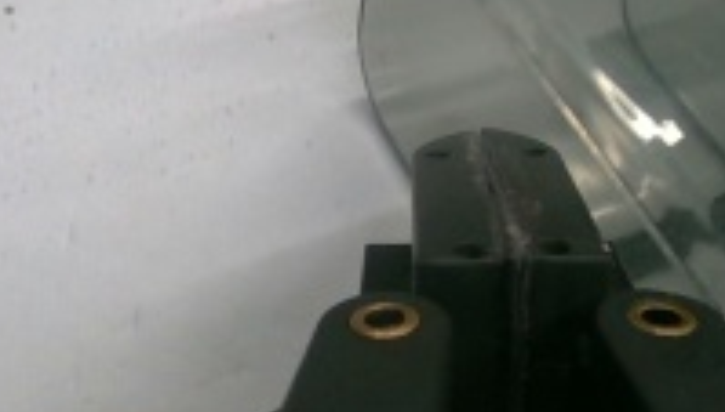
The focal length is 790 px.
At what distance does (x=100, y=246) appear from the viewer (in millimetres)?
127

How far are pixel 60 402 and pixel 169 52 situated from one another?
0.068 m

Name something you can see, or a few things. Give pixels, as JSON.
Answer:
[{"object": "box wall", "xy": [468, 34]}]

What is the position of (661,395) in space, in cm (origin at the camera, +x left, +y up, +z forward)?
(-2.4, -1.5, 6.2)

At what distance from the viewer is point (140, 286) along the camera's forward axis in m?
0.124

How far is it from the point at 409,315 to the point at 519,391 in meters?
0.015

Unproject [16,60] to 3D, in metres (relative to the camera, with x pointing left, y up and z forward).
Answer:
(0.060, 0.025, 0.146)

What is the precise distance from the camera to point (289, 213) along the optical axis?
135mm

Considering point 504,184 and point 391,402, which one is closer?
point 391,402

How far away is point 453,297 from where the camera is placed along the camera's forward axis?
8.1 centimetres

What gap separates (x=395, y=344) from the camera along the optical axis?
0.072 m

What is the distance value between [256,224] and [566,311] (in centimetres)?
6.6

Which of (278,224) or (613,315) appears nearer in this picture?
(613,315)

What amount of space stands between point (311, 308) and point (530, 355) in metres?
0.052

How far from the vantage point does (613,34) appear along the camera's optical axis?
16.6cm

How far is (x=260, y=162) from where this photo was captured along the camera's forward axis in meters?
0.140

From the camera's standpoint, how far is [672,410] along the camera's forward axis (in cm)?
6.0

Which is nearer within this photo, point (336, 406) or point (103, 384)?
point (336, 406)
